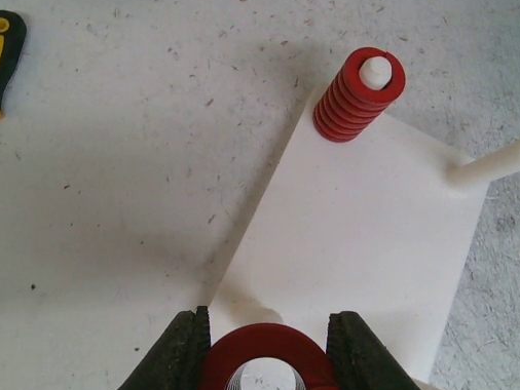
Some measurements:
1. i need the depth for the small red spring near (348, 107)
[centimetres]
approx. 19.6 cm
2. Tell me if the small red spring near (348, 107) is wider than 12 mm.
yes
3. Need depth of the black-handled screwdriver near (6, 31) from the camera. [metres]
approx. 0.213 m
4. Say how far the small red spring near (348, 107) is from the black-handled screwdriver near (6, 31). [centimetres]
approx. 18.7 cm
